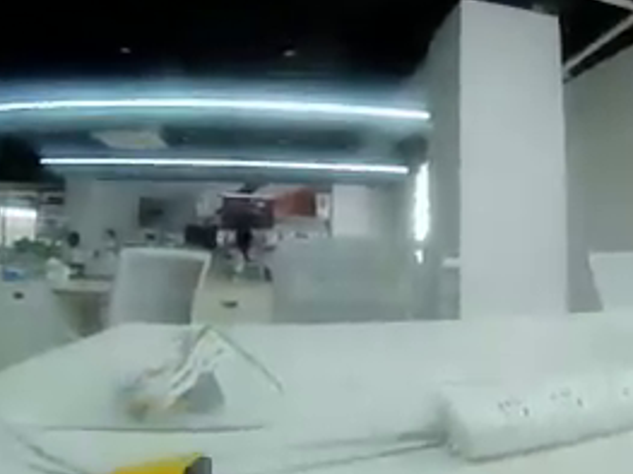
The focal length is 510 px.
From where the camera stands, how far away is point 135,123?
15.730 feet

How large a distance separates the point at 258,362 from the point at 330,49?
12.610ft

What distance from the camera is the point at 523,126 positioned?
2.900 m

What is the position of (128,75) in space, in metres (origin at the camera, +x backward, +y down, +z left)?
(-4.462, -1.445, 1.866)

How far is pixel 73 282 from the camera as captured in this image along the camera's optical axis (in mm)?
2272

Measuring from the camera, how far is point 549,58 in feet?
9.578

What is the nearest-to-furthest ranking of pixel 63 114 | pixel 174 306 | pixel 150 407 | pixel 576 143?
1. pixel 150 407
2. pixel 174 306
3. pixel 576 143
4. pixel 63 114

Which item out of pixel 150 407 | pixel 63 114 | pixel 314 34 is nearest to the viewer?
pixel 150 407

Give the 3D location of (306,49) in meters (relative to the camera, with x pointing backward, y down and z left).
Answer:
(-4.065, -1.531, 0.145)

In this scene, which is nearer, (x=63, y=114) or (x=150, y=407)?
(x=150, y=407)

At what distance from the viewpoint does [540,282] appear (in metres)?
2.888

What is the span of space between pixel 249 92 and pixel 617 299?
3891mm

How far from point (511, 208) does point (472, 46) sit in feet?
3.405

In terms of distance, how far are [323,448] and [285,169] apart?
4619 mm

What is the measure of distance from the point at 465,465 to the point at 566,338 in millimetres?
475

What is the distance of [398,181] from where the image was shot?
4.945 meters

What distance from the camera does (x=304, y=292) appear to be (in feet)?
4.263

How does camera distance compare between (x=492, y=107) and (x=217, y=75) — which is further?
(x=217, y=75)

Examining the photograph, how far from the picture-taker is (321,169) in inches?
191.72

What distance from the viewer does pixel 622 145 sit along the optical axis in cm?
277.8

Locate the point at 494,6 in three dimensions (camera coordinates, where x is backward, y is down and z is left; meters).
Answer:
(-2.903, -1.499, -1.064)

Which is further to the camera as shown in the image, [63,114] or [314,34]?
[63,114]

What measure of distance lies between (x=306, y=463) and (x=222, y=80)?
4.619 m
